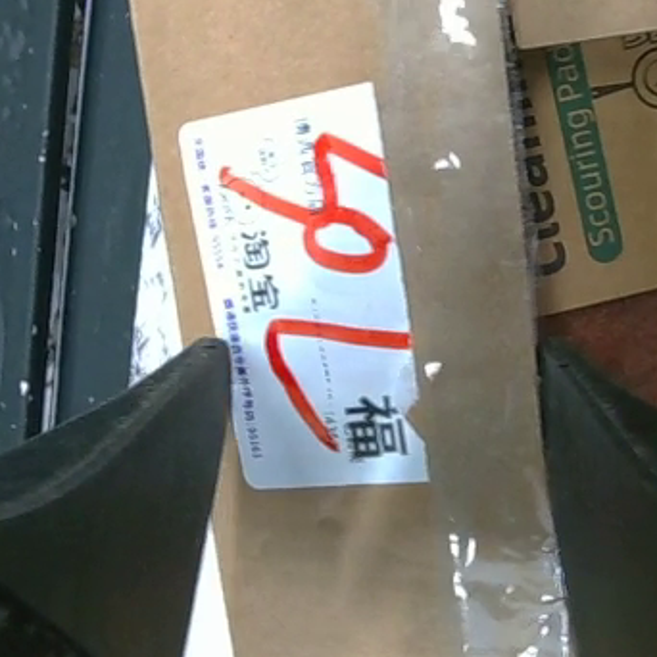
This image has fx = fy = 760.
Measure the width of the printed label @ (289, 191) from the image.
A. 3.9 cm
B. 6.7 cm
C. 11.5 cm
D. 19.6 cm
-> A. 3.9 cm
How much does the printed label @ (289, 191) measure along its longest side?
A. 3.9 cm
B. 7.5 cm
-> B. 7.5 cm
Could you estimate how far the printed label @ (289, 191) is from the camera?
A. 7.9 cm
B. 4.4 cm
C. 2.4 cm
D. 14.3 cm
-> D. 14.3 cm
